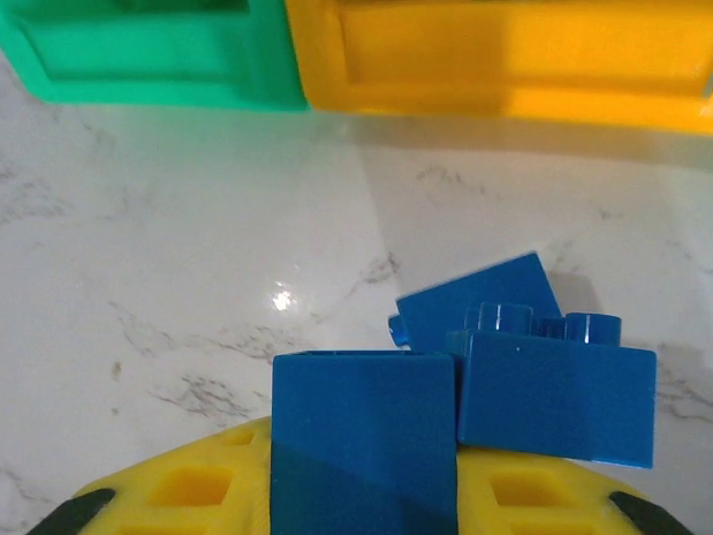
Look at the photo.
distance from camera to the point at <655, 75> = 11 centimetres
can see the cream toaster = false
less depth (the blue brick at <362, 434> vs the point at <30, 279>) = the blue brick at <362, 434>
